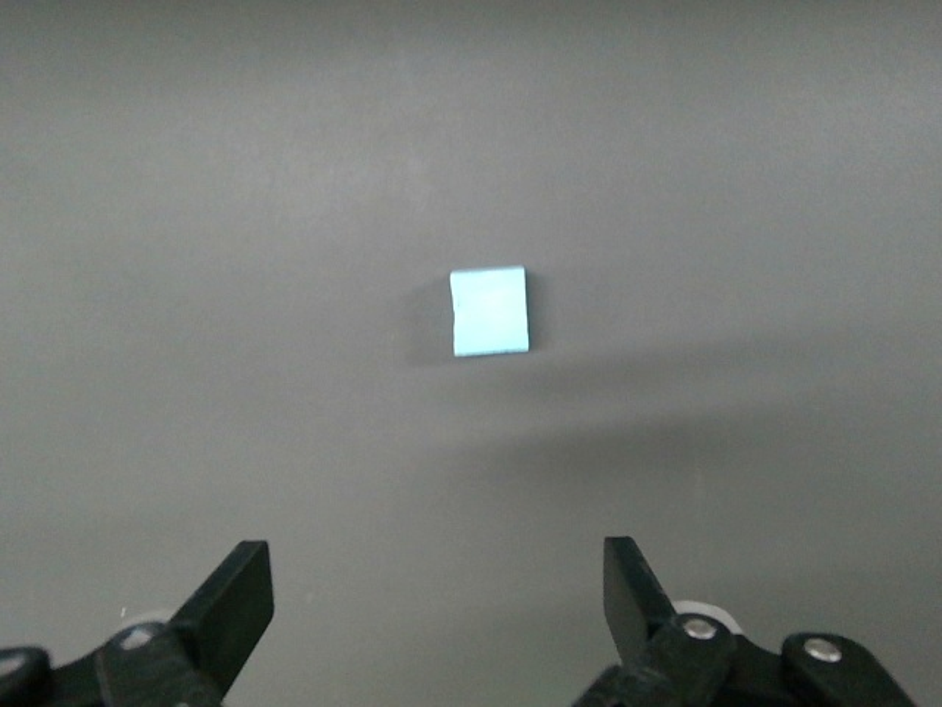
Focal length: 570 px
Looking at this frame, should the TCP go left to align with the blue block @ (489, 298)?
No
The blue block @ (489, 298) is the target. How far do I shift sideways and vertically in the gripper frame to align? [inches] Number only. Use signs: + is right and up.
[0.8, 3.3]
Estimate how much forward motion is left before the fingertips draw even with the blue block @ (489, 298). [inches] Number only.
11.1
